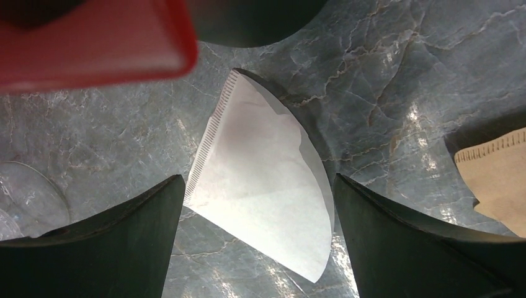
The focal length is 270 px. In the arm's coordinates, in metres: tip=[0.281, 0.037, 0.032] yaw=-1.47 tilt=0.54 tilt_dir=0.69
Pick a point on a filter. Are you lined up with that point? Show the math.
Filter: at (261, 180)
Spot straight below the gripper: (265, 168)
Gap right in the image ≈ -0.003 m
Gap up in the image ≈ -0.009 m
Image right, in the arm's axes = (cos(yaw), sin(yaw)) = (cos(-1.47), sin(-1.47)) = (0.101, -0.995)
Image up, in the arm's axes = (-sin(yaw), cos(yaw)) = (0.995, 0.101)
Move = gap right × image right + gap up × image up = -0.003 × (0.101, -0.995) + (-0.009) × (0.995, 0.101) = (-0.009, 0.002) m
Goal = tip + move = (0.281, 0.037) + (-0.009, 0.002) = (0.272, 0.039) m
Distance to move = √((-0.009)² + 0.002²) = 0.009 m
Lined up (within 0.02 m)? 0.009 < 0.02, so yes
